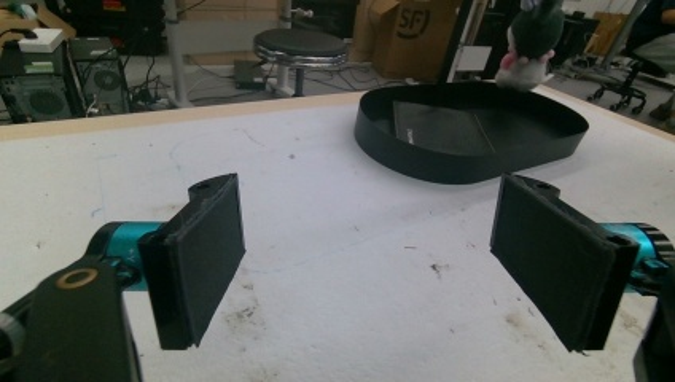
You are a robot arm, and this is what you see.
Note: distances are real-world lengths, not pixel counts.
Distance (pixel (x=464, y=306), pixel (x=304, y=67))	99.9cm
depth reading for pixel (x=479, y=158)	29.2cm
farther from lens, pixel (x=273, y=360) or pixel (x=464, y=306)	pixel (x=464, y=306)
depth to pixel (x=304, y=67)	107.3cm
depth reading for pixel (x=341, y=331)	17.6cm
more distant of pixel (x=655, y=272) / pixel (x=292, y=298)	pixel (x=292, y=298)
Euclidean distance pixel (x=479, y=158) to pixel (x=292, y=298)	19.8cm
